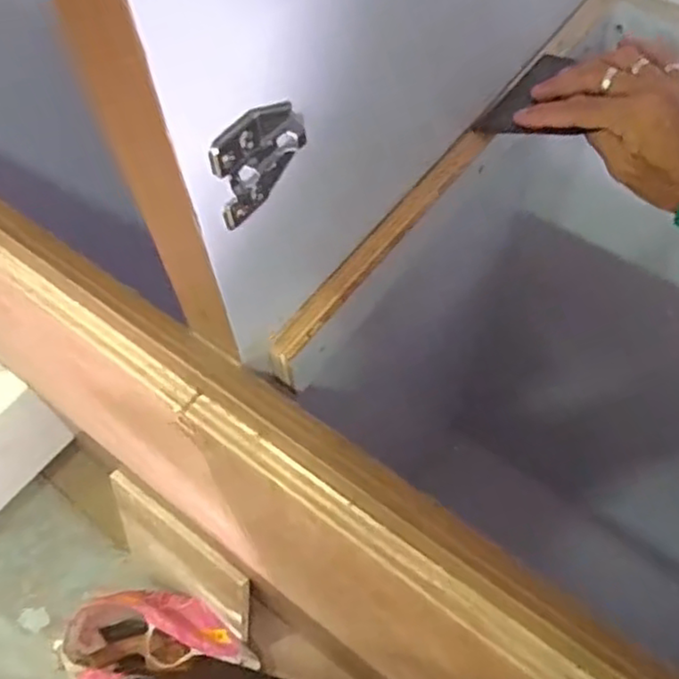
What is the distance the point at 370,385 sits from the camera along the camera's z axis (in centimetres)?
121.3

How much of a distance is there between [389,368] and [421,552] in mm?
836

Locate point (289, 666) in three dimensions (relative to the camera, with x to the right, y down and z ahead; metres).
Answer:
(-0.091, 0.595, 1.245)

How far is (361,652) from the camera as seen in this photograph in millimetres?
1245

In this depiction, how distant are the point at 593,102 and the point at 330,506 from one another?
0.319m

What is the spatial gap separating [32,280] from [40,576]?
1.122 m

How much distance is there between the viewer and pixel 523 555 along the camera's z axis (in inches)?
47.11

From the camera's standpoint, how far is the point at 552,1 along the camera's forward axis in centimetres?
61.4

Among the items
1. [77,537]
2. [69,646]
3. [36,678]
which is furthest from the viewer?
[77,537]

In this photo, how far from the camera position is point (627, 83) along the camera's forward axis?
0.441m

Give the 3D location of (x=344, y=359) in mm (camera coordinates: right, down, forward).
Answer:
(9, 35, 1192)

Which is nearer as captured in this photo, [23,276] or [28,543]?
[23,276]

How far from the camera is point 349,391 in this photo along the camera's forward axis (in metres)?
1.213

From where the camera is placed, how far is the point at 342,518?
0.385 meters

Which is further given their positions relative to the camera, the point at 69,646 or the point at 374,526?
the point at 69,646

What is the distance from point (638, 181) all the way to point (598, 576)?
0.887m

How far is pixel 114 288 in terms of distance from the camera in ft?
1.404

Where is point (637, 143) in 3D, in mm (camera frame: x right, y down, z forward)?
(197, -129, 439)

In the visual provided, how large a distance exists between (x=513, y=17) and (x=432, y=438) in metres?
0.780

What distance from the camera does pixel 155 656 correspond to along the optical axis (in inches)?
48.36

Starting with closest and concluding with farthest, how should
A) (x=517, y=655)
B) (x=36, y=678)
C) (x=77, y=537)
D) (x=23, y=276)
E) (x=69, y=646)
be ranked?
1. (x=517, y=655)
2. (x=23, y=276)
3. (x=69, y=646)
4. (x=36, y=678)
5. (x=77, y=537)

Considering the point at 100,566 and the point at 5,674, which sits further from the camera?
the point at 100,566

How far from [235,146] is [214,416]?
18.9 cm
